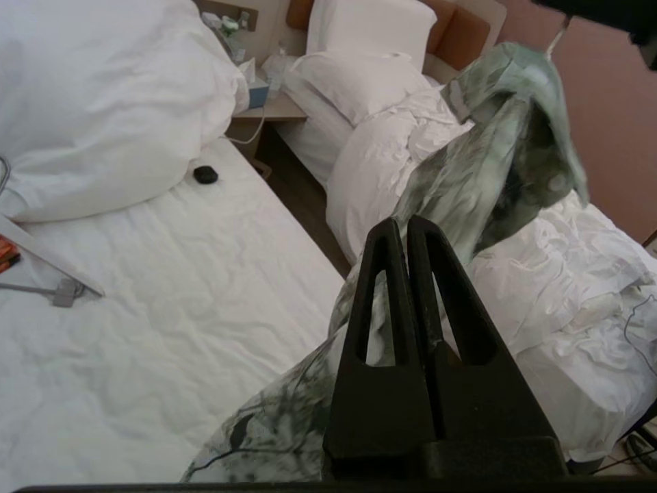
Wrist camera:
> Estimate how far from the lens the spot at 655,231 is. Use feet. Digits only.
8.3
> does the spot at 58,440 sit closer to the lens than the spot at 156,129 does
yes
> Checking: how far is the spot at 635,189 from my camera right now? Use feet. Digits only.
8.2
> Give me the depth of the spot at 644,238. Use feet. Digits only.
8.5
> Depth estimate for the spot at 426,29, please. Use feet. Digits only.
7.5
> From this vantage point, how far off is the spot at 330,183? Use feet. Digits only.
5.3
